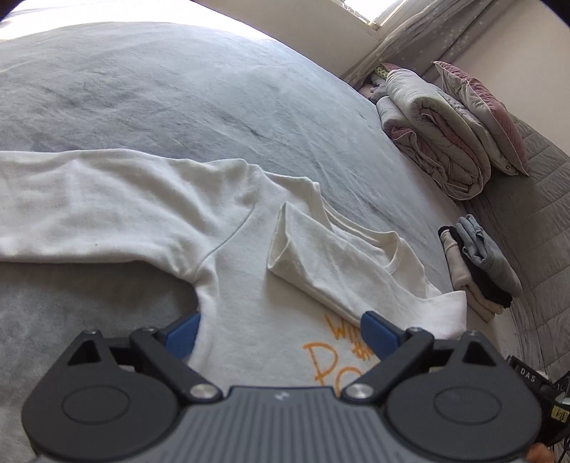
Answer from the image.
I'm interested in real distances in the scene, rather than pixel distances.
**Checking: how far is the spot at (320, 438) from the spot at (509, 221)? Tell me briefly.**
About 120.3 cm.

**What depth would a depth sensor at the camera report for the spot at (159, 232)? Tell me briefly.**
Looks like 16.5 cm.

**Can you tell me which is farther away, the spot at (151, 124) or the spot at (509, 221)? Tell me briefly.**
I think the spot at (509, 221).

**The spot at (157, 52) and the spot at (320, 438): which one is nearer to the camera? Tell me briefly.**
The nearer one is the spot at (320, 438).

**Looking at this photo, what's the depth of the spot at (107, 77)? Tell me briefly.**
22.7 cm from the camera.

